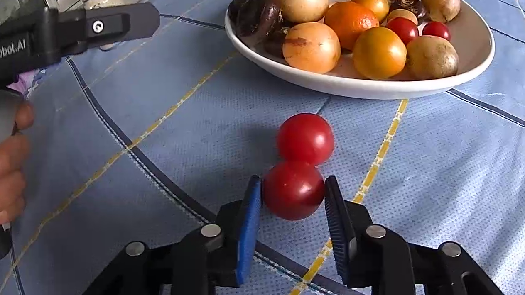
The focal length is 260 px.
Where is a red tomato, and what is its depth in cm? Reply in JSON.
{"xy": [293, 186], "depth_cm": 11.1}
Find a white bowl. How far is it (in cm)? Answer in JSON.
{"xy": [471, 35], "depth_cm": 19.4}
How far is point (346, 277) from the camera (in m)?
0.069
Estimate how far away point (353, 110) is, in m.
0.173
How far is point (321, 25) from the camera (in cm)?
16.9
